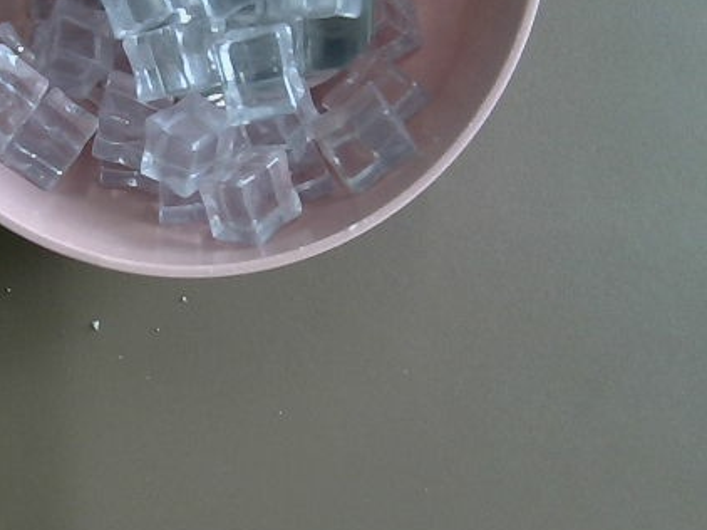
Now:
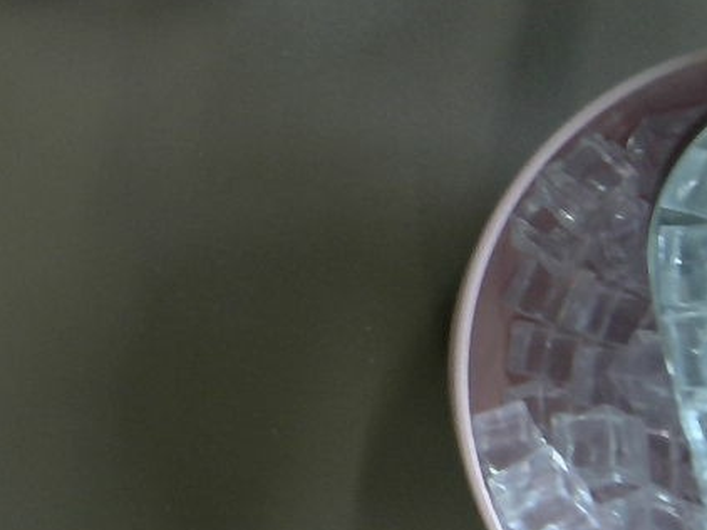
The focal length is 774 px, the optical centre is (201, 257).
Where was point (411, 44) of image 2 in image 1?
out of view
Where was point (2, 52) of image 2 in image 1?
out of view
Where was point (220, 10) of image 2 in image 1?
out of view
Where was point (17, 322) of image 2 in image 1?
out of view
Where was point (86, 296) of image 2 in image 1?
out of view
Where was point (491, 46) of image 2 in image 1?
out of view
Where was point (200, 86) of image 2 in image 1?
out of view
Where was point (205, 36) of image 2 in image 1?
out of view
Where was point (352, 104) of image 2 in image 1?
out of view
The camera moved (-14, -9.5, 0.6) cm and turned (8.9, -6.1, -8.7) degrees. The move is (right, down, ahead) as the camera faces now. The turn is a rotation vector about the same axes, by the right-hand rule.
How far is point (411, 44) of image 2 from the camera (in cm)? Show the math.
Match in image 1: out of view, so can't triangulate
Depth ≈ 32.9 cm
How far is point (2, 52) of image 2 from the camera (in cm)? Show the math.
Match in image 1: out of view, so can't triangulate
Depth ≈ 34.2 cm
